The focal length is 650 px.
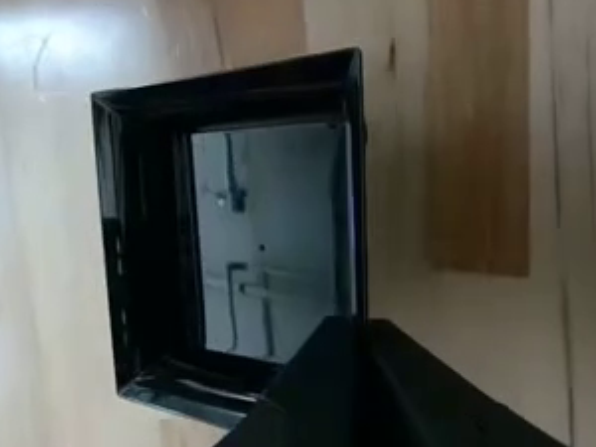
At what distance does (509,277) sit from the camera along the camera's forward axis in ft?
0.389

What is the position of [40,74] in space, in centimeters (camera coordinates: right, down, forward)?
(-7.4, -4.3, 18.7)

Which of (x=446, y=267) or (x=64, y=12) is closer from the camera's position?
(x=446, y=267)

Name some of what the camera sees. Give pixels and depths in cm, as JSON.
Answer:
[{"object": "small square black plate", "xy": [233, 237], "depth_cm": 14.1}]

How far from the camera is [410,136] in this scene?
12.6cm

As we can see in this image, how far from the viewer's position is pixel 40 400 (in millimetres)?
211

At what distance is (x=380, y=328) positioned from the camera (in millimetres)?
100

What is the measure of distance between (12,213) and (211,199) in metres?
0.094

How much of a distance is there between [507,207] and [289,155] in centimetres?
4.4

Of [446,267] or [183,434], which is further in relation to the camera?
[183,434]

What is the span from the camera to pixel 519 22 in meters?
0.111

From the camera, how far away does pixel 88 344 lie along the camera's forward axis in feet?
0.631

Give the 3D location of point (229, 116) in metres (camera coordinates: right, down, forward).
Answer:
(-0.014, -0.022, 0.132)

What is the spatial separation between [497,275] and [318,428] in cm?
6.5

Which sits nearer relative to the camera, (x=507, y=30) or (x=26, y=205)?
(x=507, y=30)

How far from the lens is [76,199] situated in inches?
7.30

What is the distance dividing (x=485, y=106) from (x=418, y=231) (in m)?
0.027

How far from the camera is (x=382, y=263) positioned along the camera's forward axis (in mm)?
133
